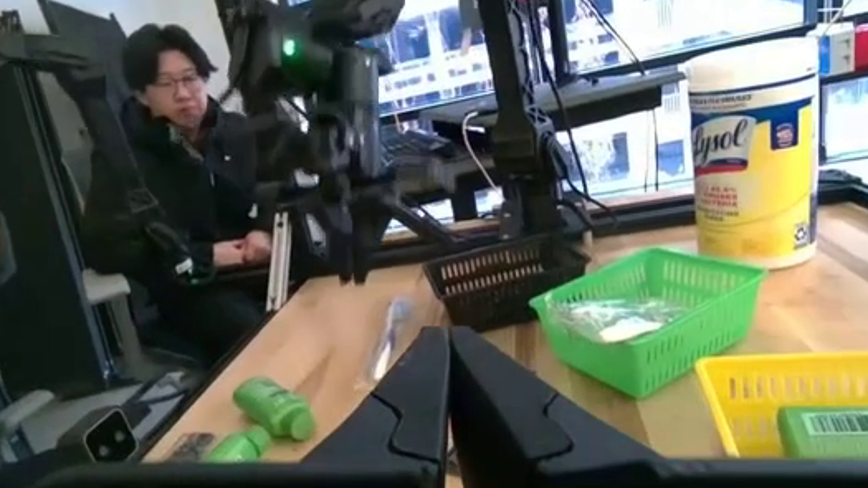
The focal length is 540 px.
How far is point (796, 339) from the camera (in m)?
0.418
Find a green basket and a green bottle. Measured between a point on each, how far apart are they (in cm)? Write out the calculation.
Green basket: pixel (731, 285), depth ≈ 43.5 cm
Green bottle: pixel (265, 401), depth ≈ 45.4 cm
Offset across the image ≈ 39.5 cm
Depth offset = 45.4 − 43.5 = 1.9 cm
Straight-line distance = √(offset across the image² + depth offset²) = √(39.5² + 1.9²) = 39.5 cm
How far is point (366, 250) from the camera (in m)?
0.471
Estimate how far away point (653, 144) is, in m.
3.204
